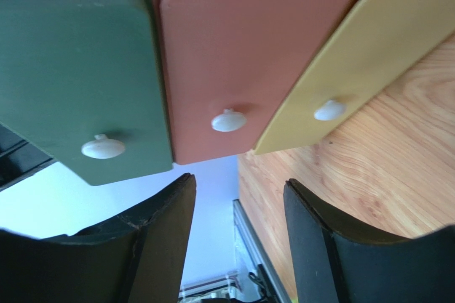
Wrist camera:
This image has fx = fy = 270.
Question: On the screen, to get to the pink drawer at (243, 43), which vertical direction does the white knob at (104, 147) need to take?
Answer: Up

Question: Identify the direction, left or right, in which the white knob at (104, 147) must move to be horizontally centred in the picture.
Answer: Right

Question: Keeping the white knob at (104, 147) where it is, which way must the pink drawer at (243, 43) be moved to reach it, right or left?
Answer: Left

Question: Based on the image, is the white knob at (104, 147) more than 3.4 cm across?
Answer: No

